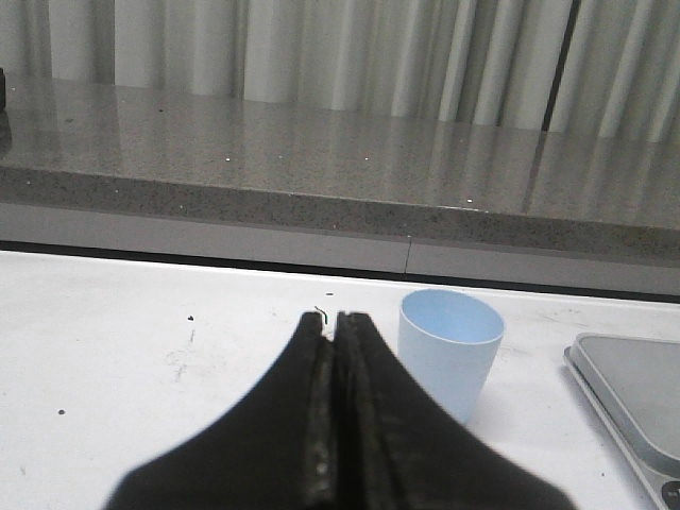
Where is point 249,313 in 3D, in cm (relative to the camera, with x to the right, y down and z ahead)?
(-8.9, 8.0, 50.6)

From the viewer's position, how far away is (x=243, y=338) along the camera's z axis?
0.467 metres

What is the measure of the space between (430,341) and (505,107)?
0.965 metres

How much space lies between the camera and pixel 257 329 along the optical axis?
0.482m

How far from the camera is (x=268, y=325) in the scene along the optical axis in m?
0.489

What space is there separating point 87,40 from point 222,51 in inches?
10.86

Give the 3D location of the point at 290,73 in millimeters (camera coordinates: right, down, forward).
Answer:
(-111, -349, 1158)

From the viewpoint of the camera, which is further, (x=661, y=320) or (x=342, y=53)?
(x=342, y=53)

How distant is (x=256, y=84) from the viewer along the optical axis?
115.1cm

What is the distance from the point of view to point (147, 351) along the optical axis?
43.6 centimetres

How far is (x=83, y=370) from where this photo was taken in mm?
404

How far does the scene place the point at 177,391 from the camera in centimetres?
39.3

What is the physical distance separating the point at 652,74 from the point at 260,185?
1031 mm

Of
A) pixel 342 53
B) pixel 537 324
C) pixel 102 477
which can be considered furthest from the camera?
pixel 342 53

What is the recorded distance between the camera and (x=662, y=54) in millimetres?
1154

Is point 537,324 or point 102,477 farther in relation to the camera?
point 537,324

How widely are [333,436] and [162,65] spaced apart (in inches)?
47.30

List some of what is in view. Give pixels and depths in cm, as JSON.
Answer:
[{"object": "cup", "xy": [448, 352], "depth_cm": 35.2}]
